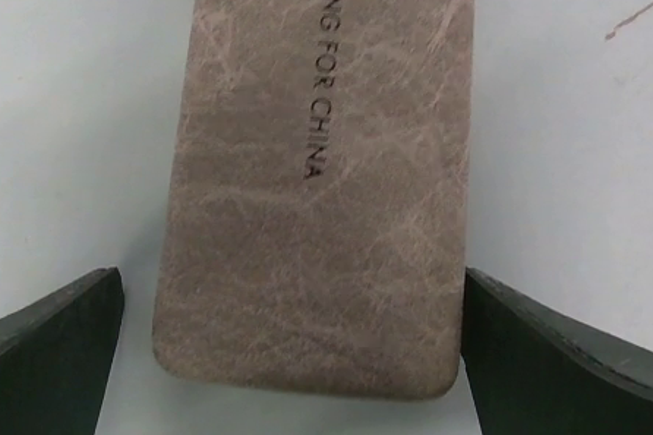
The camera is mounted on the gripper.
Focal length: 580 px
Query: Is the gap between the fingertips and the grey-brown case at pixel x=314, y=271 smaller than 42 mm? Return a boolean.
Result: true
